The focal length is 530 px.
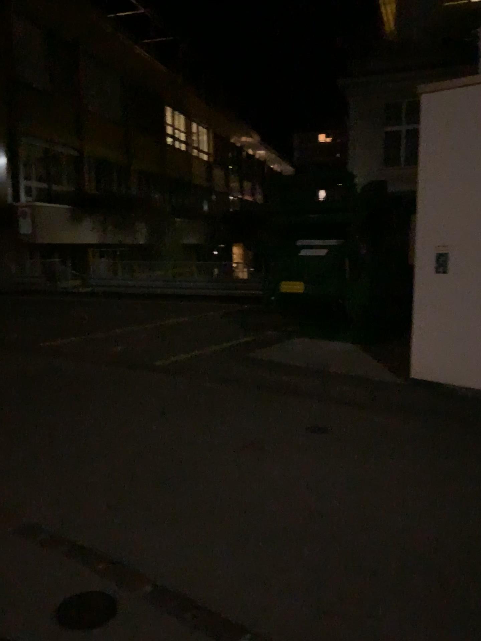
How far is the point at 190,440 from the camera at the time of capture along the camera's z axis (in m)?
4.50

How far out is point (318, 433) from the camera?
476cm

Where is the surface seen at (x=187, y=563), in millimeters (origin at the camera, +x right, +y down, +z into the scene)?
(-263, 1276, 2729)

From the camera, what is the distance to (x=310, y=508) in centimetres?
336

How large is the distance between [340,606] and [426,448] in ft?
7.53

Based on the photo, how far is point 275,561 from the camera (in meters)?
2.77

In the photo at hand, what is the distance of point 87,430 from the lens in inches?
184

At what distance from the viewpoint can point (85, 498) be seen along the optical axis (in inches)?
135

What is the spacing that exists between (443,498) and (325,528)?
949 mm

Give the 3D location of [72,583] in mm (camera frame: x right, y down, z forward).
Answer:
(-793, 1284, 2541)

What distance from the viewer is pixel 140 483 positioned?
144 inches

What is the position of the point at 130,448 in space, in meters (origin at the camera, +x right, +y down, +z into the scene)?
(-0.88, 1.08, 4.30)

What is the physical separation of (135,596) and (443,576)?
1.52 m

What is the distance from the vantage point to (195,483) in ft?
12.1

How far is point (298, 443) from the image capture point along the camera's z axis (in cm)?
450
